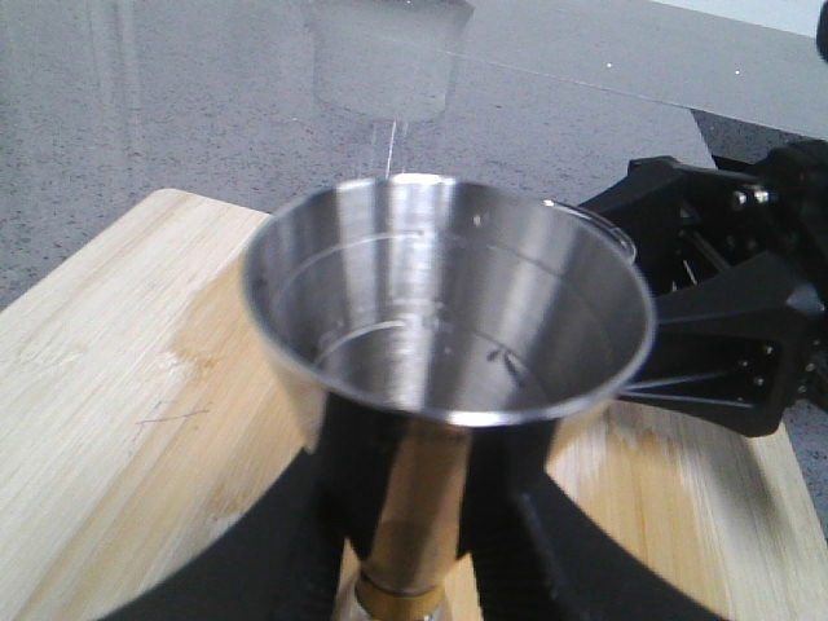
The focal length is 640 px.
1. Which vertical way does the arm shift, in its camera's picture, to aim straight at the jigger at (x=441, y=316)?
up
